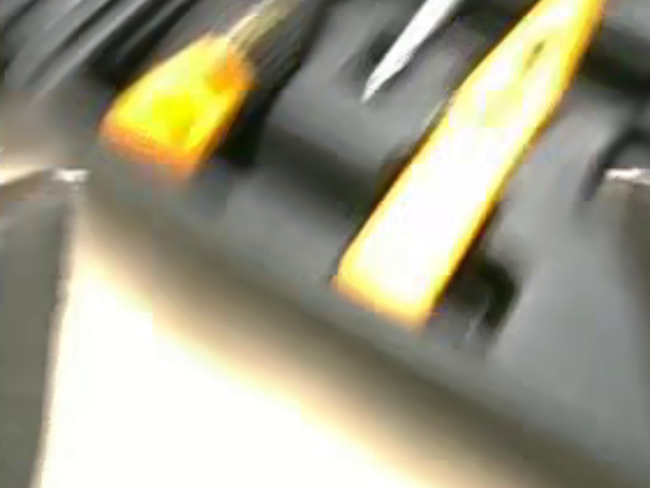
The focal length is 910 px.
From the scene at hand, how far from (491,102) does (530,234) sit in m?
0.034

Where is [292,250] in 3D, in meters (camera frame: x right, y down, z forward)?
(-0.006, 0.001, 0.168)

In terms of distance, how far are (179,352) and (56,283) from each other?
7.7cm

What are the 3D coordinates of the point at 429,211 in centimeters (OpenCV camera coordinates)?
(2.0, -0.6, 17.6)

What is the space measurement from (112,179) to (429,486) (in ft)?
0.268

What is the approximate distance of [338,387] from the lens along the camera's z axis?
164 mm

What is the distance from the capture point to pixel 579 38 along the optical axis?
0.701 feet

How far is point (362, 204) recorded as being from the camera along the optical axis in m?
0.180

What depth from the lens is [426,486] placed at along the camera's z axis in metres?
0.155

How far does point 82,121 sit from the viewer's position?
0.587ft

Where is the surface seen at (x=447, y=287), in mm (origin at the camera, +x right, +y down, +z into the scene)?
(23, 8, 174)

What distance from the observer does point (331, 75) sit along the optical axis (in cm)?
19.3

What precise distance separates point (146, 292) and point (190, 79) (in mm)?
45

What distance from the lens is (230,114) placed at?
0.610 ft

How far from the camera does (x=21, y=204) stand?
8.2 centimetres

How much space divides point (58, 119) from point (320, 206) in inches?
2.14

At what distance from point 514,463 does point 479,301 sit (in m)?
0.035

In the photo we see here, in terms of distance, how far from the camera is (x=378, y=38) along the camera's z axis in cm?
20.3
